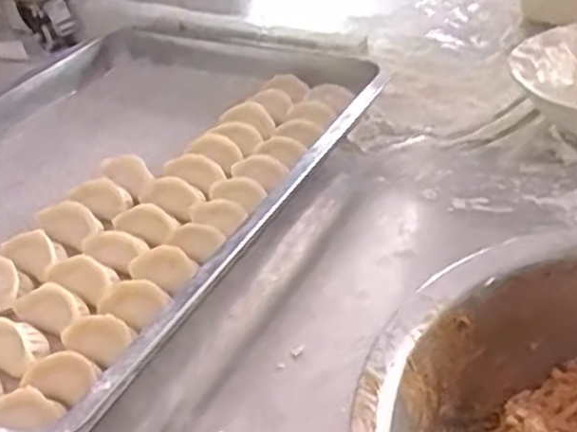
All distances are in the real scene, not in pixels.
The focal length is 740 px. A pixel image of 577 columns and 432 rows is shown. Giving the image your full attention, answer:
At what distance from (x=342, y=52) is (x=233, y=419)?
387 mm

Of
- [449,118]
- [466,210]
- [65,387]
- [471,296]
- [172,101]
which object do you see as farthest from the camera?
[172,101]

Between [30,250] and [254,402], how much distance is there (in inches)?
8.16

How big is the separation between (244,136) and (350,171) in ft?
0.31

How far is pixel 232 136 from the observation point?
2.089 ft

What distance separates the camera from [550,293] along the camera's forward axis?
39.4cm

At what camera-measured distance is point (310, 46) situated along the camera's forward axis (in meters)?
0.70

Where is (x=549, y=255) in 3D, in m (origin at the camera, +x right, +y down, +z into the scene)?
(0.131, 0.020, 0.388)

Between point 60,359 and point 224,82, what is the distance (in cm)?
40.1

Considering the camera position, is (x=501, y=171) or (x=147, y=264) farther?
(x=501, y=171)

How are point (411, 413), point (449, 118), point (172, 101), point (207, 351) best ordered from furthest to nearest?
1. point (172, 101)
2. point (449, 118)
3. point (207, 351)
4. point (411, 413)

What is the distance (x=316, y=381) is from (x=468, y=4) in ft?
1.99

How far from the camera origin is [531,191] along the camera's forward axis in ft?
1.87

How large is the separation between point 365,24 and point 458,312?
57.0 cm

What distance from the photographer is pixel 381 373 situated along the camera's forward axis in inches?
12.96

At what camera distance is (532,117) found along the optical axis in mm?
661

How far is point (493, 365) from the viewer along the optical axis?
38.9 centimetres

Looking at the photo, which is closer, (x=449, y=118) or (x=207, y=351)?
(x=207, y=351)

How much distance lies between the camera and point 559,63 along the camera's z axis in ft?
2.12

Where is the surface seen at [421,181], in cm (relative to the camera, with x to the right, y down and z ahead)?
(10.4, -2.7, 59.6)

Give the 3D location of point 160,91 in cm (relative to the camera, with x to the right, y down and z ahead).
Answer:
(-13.4, -13.1, 76.5)

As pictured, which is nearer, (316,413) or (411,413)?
(411,413)

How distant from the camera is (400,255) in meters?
0.53
